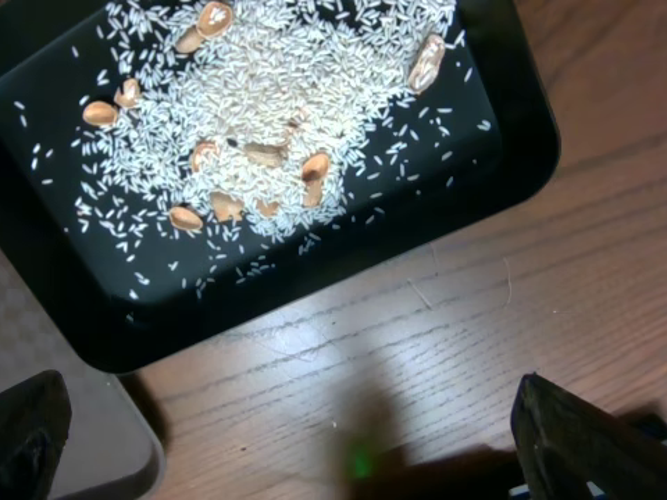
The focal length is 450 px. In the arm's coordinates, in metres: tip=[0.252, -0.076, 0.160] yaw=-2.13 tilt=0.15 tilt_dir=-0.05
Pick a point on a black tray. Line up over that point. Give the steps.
Black tray: pixel (124, 331)
Where the gripper would land: (308, 222)
Offset right in the picture ~ -0.115 m
Offset up in the picture ~ -0.074 m
Picture right, in the arm's axes = (cos(yaw), sin(yaw)) = (cos(-2.13), sin(-2.13)) = (-0.531, -0.848)
Picture up, in the arm's axes = (-sin(yaw), cos(yaw)) = (0.848, -0.531)
Move = offset right * picture right + offset up * picture up = -0.115 * (-0.531, -0.848) + (-0.074) * (0.848, -0.531) = (-0.002, 0.137) m
New position = tip + move = (0.252, -0.076) + (-0.002, 0.137) = (0.250, 0.061) m
Length of the move = sqrt((-0.002)**2 + 0.137**2) = 0.137 m
Already lined up (within 0.02 m)? 0.137 >= 0.02, so no
